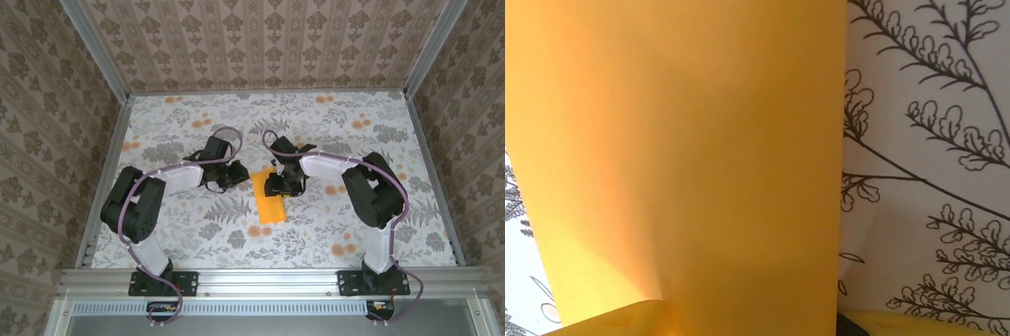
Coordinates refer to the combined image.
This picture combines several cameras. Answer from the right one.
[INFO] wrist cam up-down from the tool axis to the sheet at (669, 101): 5.0 centimeters up
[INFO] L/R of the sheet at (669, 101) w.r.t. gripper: left
